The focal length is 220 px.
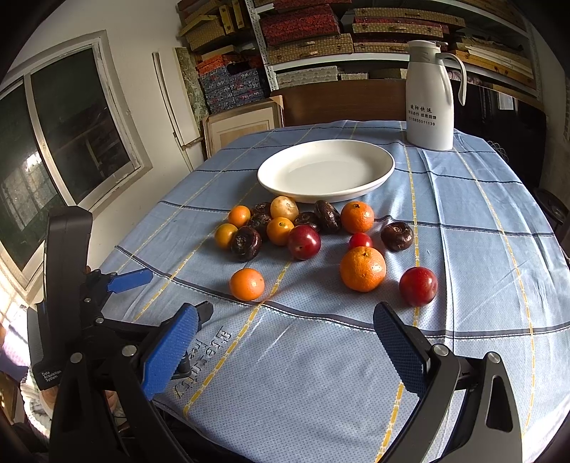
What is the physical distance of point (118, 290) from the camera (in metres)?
0.18

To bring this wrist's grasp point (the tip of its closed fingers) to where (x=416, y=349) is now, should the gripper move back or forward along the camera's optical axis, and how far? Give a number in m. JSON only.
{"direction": "back", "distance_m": 0.062}

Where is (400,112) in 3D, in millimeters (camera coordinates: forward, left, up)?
(1003, -674, 774)

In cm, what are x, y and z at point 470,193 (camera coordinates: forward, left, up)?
(28.6, -33.3, 8.9)

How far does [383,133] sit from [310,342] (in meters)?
0.63

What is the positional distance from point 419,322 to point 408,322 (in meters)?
0.01

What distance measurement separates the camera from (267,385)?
15.8 cm

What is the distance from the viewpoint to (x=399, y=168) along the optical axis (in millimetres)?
387

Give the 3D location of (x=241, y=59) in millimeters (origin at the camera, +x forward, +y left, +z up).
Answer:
(1275, 364, 1470)

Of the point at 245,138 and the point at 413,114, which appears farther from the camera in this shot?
the point at 245,138

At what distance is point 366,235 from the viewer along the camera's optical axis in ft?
0.80

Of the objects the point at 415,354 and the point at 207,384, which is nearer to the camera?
the point at 415,354

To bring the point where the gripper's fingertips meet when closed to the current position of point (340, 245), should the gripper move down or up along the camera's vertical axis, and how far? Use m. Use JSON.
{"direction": "up", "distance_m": 0.033}

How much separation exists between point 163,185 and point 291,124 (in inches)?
37.97

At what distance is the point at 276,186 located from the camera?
1.308ft

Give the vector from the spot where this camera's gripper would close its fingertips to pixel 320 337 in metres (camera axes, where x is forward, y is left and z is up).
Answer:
(0.058, -0.030, -0.050)

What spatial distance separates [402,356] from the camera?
0.245ft

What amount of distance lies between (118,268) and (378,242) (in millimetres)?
463

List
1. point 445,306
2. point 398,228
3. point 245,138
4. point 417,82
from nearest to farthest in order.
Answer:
point 445,306 < point 398,228 < point 417,82 < point 245,138

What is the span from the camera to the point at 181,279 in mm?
286

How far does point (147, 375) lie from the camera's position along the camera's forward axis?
56mm

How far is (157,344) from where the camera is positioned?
0.07 m

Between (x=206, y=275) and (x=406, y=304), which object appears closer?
(x=406, y=304)

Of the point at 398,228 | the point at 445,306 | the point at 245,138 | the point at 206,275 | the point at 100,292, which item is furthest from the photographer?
the point at 245,138

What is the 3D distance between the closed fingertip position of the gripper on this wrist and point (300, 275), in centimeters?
12.1

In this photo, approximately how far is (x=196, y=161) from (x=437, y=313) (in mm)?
1765

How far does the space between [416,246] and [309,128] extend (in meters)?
0.64
